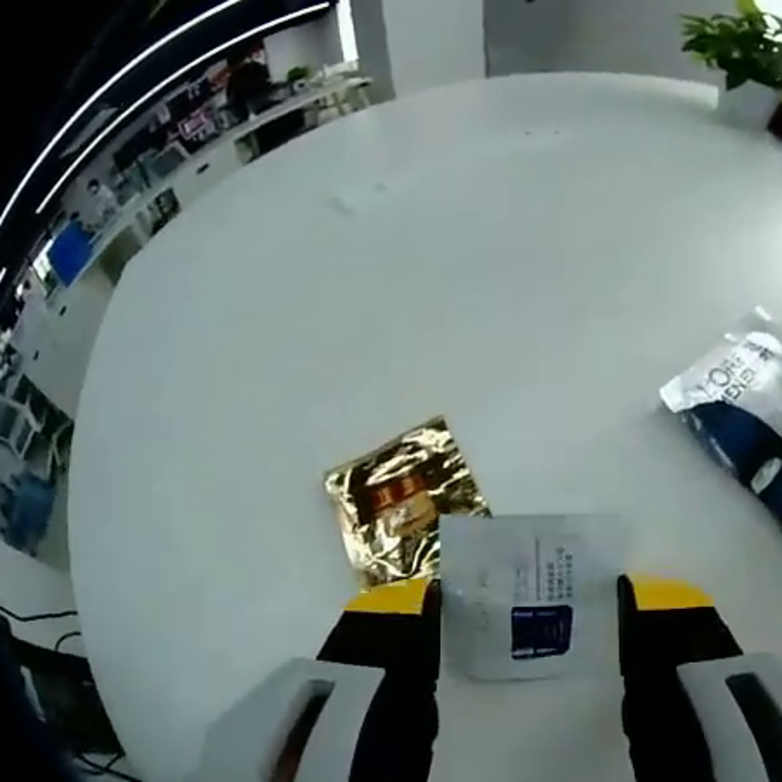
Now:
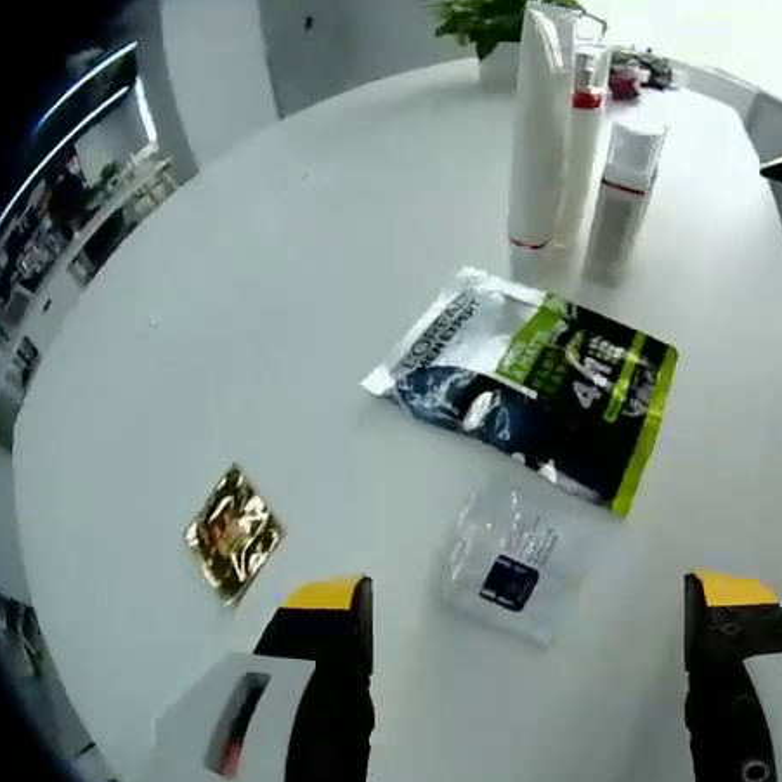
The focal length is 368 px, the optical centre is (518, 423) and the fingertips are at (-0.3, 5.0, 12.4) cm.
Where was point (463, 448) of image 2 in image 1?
[743, 506]
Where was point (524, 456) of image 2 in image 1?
out of view
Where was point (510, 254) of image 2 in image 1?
out of view
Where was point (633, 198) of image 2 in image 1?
out of view
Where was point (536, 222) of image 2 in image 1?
out of view
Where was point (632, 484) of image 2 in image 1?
out of view
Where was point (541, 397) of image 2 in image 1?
out of view
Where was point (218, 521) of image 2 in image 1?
[392, 483]
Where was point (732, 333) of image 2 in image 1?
out of view
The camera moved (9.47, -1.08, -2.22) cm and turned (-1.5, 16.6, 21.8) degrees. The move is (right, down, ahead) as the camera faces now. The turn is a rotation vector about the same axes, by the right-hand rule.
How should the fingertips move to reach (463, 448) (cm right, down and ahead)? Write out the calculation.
Match in image 1: (743, 506)
Lens distortion: too large to triangulate
Depth ~ 18.8 cm
Right of the camera = (x - centre x) * depth / focal length = (463 - 518) * 18.8 / 368 = -2.8 cm
Down from the camera = (y - centre y) * depth / focal length = (448 - 423) * 18.8 / 368 = 1.3 cm
From the fingertips = (right, down, depth) - fingertips = (-2.8, 1.3, 18.8) - (-0.3, 5.0, 12.4) = (-2.5, -3.7, 6.4) cm
Would the fingertips close on that exact spot? no
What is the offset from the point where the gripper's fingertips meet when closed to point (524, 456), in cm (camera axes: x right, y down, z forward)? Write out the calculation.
Match in image 1: out of view, so can't triangulate
Depth ~ 18.5 cm
Right of the camera = (x - centre x) * depth / focal length = (524 - 518) * 18.5 / 368 = 0.3 cm
Down from the camera = (y - centre y) * depth / focal length = (456 - 423) * 18.5 / 368 = 1.7 cm
From the fingertips = (right, down, depth) - fingertips = (0.3, 1.7, 18.5) - (-0.3, 5.0, 12.4) = (0.6, -3.3, 6.1) cm
Would the fingertips close on that exact spot? no
